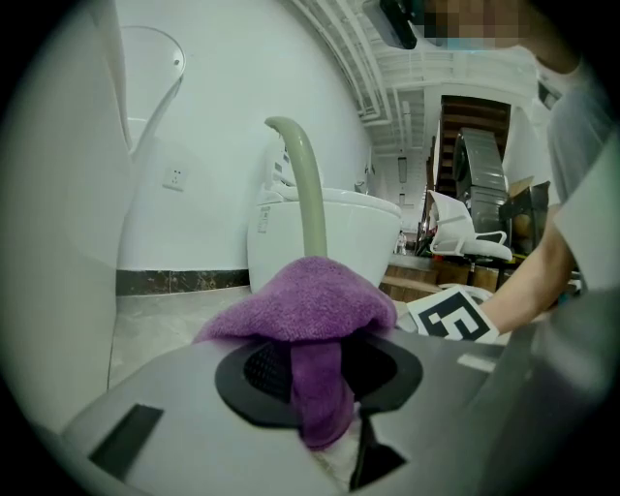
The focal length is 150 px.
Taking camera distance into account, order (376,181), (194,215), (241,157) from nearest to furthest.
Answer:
(194,215) < (241,157) < (376,181)

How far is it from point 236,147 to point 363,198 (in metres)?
0.634

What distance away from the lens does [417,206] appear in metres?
4.944

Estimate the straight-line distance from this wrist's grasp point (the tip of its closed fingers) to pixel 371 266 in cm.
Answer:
38.0

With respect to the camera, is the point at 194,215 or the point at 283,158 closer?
the point at 194,215

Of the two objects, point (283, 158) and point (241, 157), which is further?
point (283, 158)

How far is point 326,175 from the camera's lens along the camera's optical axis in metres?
1.277

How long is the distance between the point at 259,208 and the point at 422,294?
97.8 centimetres

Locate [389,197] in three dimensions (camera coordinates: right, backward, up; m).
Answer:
(2.987, -4.983, 1.847)

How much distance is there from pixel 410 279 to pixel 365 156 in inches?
86.64

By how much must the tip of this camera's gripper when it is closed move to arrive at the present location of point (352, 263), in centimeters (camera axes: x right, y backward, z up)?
(11.8, -32.5, -0.2)

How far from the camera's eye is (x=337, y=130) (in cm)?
135.5

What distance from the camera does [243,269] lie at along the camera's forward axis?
0.706 m

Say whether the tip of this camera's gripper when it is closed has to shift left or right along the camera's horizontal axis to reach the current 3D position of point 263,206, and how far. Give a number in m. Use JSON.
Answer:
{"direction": "left", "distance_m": 0.190}

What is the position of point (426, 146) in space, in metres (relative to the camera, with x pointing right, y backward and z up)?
(2.341, -2.149, 2.008)

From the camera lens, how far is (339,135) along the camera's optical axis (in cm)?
140.2

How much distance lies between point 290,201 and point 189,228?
0.422 m

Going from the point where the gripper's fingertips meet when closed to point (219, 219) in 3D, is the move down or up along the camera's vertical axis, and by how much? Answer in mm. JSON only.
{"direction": "up", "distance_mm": 172}

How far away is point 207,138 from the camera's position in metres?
0.465

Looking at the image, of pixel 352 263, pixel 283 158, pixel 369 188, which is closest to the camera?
pixel 352 263

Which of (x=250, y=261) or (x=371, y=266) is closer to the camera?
(x=371, y=266)

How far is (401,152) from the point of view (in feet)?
8.413

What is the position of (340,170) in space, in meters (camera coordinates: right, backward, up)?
(0.329, -1.497, 0.830)

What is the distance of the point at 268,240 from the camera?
0.519 meters

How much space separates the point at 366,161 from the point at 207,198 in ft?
8.617

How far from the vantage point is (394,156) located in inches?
109.56

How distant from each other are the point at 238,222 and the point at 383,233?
2.053ft
